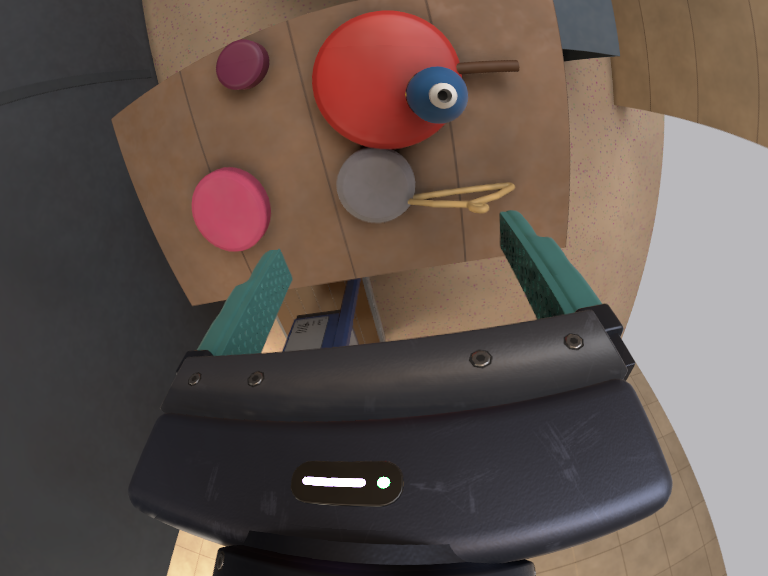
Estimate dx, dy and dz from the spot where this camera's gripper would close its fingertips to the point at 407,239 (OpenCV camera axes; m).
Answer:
(0.047, -0.081, 0.492)

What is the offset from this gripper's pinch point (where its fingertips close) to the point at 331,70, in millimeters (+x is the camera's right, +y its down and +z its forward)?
(-89, -340, 268)

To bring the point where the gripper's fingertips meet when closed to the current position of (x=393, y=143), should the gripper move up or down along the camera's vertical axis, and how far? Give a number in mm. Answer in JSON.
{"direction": "up", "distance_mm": 230}

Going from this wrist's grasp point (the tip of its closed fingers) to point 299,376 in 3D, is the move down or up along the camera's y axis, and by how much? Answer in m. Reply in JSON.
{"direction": "down", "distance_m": 0.040}

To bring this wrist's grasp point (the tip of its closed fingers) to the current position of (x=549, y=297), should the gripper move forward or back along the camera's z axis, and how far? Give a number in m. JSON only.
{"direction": "back", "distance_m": 0.061}

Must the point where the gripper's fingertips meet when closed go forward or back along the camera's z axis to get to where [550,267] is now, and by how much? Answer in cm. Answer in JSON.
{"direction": "back", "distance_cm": 5.6}

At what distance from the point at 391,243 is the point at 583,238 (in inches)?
53.85

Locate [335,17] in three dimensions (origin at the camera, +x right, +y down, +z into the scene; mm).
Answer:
(-86, -477, 393)

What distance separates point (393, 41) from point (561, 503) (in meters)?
0.559

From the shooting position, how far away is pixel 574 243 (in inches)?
58.07

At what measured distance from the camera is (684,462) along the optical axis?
1048 millimetres

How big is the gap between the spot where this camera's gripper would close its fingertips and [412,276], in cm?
149.2

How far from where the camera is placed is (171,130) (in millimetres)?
498

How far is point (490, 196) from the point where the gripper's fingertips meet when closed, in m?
0.432

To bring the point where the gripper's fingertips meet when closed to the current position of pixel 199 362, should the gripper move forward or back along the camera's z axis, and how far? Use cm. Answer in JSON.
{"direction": "back", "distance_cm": 7.7}

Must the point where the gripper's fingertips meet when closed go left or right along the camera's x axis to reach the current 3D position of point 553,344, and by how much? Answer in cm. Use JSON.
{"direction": "right", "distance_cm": 3.3}

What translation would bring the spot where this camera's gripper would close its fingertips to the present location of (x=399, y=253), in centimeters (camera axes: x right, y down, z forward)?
(3.1, -5.4, 51.1)

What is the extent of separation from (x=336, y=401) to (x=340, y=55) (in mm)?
536

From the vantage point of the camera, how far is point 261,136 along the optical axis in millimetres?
521

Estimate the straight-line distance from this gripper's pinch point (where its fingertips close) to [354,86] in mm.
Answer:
426
